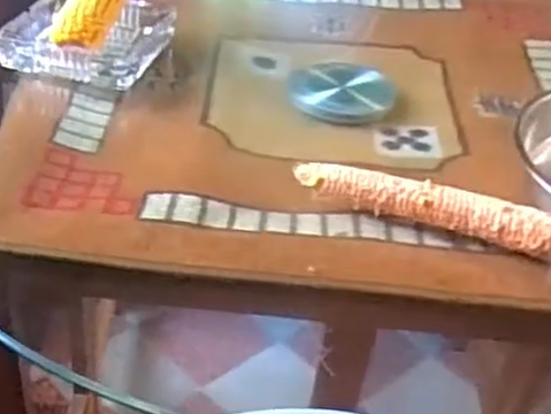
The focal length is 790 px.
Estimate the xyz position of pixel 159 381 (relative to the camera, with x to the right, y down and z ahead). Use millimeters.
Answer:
(-197, 296, 1315)

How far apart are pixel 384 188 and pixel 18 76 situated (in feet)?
1.39

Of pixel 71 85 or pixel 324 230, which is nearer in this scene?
pixel 324 230

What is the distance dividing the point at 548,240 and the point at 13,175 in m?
0.44

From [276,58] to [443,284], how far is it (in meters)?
0.40

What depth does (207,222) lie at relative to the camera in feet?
2.15

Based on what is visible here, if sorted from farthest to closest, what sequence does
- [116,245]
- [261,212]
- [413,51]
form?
[413,51] > [261,212] > [116,245]

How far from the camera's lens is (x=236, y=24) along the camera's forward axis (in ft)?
3.16

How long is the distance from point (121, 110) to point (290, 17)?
11.76 inches

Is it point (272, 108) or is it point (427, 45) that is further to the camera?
point (427, 45)

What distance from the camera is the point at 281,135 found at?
784 mm

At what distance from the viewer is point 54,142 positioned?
73.3cm

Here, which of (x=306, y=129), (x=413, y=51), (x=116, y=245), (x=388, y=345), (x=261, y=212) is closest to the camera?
(x=116, y=245)

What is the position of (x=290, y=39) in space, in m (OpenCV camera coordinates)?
(0.016, -0.200, 0.994)

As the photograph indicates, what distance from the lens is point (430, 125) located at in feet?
2.77

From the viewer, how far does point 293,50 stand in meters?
0.95

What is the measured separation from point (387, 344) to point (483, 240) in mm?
853

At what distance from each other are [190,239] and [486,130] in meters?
0.36

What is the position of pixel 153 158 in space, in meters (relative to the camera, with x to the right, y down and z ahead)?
(-0.113, -0.045, 0.732)

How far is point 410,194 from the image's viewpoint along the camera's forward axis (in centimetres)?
65.8

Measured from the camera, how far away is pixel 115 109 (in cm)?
79.8

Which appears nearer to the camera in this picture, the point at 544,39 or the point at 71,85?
the point at 71,85

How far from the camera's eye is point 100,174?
704 mm
